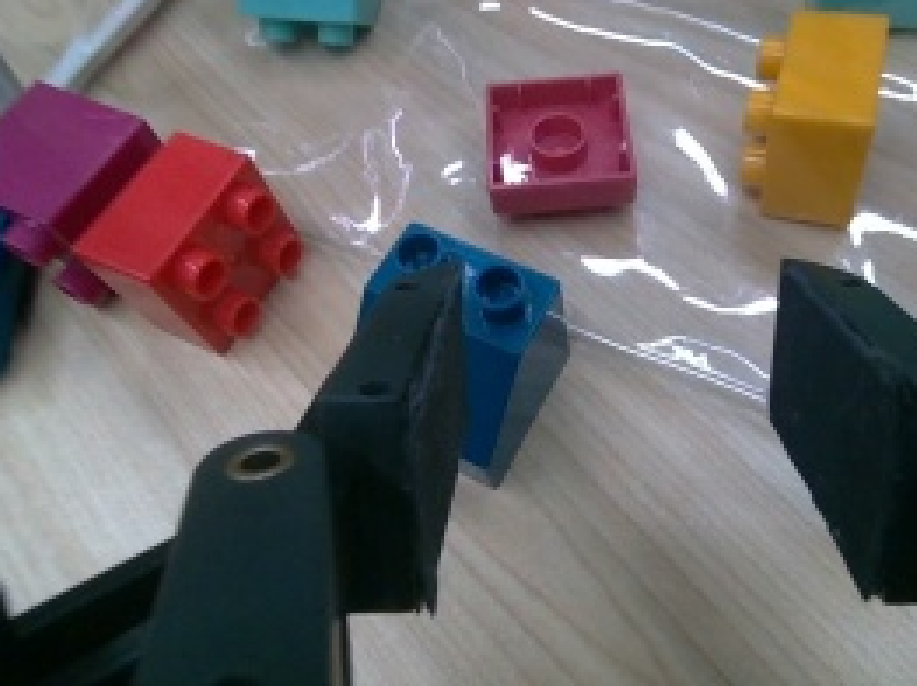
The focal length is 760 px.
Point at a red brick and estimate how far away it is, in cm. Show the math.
Location: (194, 243)
Opposite edges: (130, 183), (269, 290)
Apparent size = sqrt((269 - 130)^2 + (290 - 183)^2) = 175 px
Physical size ≈ 3.5 cm
Distance from the camera = focal length * physical size / apparent size = 760 * 3.5 / 175 = 15.2 cm
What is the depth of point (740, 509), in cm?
13.8
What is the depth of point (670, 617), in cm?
12.9
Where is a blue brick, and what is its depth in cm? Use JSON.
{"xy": [495, 348], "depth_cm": 12.7}
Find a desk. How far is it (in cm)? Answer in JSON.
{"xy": [659, 544], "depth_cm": 13.6}
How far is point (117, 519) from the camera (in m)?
0.14
